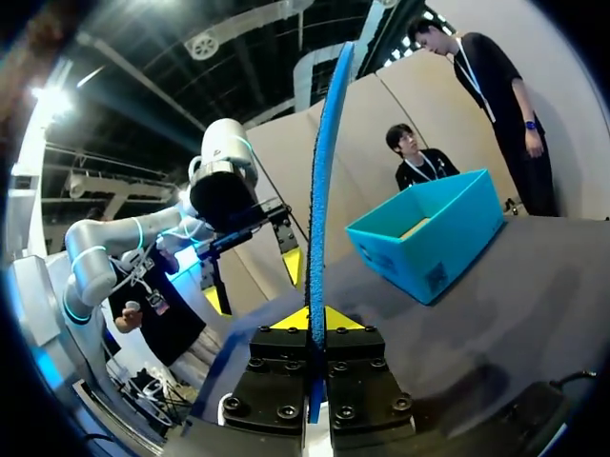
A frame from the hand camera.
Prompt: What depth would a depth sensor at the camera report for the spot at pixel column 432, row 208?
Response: 61cm

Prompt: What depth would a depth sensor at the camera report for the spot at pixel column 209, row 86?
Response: 309cm

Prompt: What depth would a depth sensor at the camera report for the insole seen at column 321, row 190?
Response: 8cm

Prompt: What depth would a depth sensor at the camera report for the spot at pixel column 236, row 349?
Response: 55cm

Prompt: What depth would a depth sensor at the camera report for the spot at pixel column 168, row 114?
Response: 301cm

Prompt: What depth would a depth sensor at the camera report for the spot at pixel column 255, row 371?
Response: 6cm

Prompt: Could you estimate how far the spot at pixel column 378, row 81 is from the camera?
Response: 146cm

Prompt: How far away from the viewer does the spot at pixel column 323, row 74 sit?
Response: 437cm

